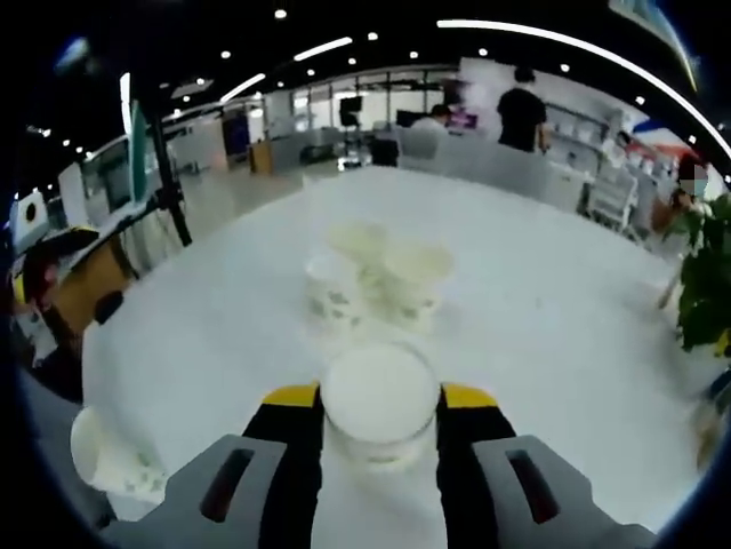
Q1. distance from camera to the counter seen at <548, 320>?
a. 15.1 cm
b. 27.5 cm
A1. b

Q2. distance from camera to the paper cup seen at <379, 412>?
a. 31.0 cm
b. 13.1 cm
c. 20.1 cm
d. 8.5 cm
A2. d

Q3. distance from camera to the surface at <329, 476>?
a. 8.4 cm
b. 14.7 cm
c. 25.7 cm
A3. b

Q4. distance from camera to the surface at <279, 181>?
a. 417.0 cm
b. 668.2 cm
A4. a

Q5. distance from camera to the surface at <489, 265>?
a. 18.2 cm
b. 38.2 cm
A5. b

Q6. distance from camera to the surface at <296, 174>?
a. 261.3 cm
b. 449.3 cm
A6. b

